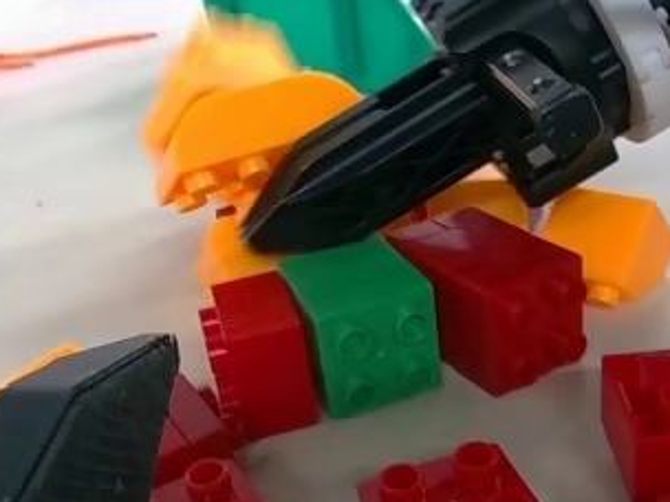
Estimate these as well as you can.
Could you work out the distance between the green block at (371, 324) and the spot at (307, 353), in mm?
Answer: I get 18 mm.
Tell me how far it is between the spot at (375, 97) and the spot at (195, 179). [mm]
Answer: It comes to 53 mm.
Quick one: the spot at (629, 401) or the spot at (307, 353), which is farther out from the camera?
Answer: The spot at (307, 353) is farther.
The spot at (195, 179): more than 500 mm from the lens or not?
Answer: no
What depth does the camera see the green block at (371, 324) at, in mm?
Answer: The camera is 203 mm from the green block at (371, 324).
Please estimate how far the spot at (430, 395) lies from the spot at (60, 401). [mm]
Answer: I'd say 150 mm.
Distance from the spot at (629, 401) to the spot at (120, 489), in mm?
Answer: Somewhere around 119 mm.
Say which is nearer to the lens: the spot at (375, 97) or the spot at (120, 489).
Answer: Pretty sure it's the spot at (120, 489).
